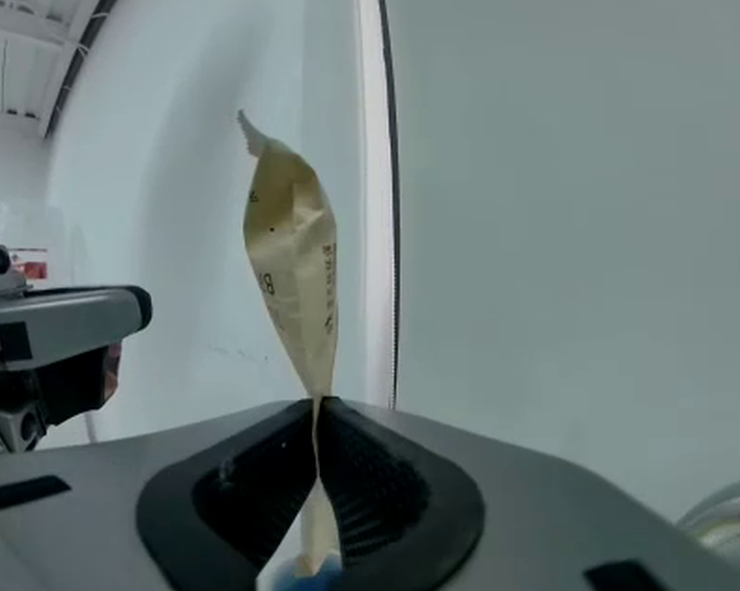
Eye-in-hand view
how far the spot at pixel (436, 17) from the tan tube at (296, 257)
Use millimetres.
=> The distance is about 453 millimetres.
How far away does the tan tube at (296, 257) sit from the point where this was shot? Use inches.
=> Close to 3.5 inches.
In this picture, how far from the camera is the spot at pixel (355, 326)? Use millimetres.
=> Its depth is about 310 millimetres.
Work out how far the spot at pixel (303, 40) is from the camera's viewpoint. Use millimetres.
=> 206 millimetres.
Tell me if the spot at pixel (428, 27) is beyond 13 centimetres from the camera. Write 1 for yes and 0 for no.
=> 1
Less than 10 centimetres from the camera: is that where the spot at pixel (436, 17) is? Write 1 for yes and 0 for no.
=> 0
